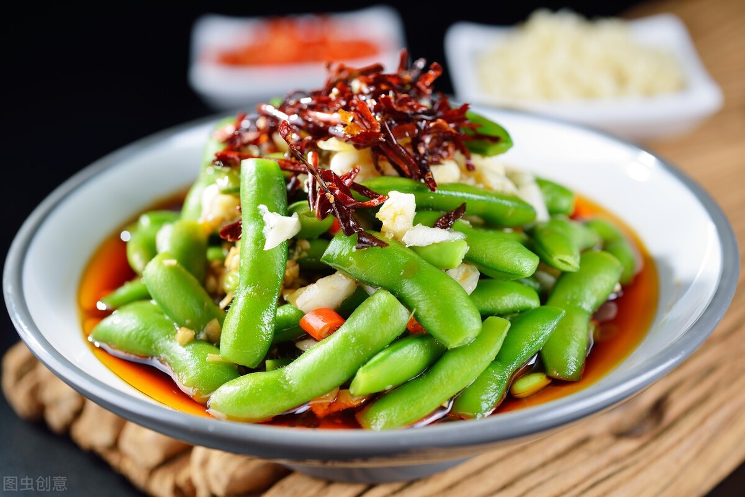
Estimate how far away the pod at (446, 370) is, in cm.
29.9
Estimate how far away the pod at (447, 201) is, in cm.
33.2
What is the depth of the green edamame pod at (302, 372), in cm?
29.8
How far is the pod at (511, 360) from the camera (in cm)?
30.6
